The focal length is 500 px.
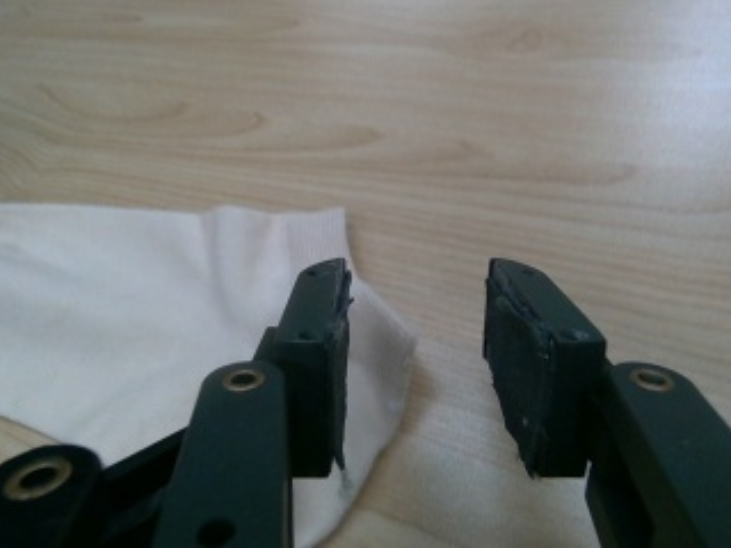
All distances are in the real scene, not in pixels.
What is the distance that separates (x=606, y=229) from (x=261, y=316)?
100 millimetres

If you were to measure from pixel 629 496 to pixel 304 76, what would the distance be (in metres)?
0.189

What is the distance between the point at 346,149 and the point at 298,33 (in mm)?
83

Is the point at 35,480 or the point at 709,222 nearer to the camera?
the point at 35,480

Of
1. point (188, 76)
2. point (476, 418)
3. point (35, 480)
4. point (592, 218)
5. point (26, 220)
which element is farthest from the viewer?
point (188, 76)

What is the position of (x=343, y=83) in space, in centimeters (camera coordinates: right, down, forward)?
(-0.8, -7.6, 19.7)

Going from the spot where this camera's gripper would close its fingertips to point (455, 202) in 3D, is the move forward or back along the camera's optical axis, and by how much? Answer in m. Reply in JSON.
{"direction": "forward", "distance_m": 0.041}

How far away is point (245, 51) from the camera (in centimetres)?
22.6

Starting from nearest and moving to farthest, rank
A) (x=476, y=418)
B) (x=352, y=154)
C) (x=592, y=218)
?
(x=476, y=418), (x=592, y=218), (x=352, y=154)

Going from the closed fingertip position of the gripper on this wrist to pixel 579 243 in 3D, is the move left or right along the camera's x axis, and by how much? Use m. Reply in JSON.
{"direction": "right", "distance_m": 0.047}

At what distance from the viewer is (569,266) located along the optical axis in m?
0.133

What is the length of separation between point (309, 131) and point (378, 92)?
1.20 inches

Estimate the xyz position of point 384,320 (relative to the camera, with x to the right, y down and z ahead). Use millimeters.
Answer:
(5, 12, 129)

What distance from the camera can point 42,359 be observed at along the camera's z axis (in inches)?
6.20

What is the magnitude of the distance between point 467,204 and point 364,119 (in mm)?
57

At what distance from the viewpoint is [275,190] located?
174 mm

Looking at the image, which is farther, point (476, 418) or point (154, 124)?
point (154, 124)

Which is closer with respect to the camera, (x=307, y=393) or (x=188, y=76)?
(x=307, y=393)

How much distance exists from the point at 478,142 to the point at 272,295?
8.4 centimetres

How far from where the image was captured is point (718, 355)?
0.112m

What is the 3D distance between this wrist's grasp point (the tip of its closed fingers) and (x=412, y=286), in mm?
29

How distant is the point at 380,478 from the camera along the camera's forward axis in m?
0.116

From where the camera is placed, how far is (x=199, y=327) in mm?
150

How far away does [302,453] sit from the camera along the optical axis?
0.076 meters

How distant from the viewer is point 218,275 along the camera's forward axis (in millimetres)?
159

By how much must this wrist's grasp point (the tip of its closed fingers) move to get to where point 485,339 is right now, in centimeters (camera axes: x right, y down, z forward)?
(1.8, 1.0, 1.0)

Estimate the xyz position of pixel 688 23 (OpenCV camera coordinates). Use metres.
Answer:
(0.114, -0.089, 0.171)
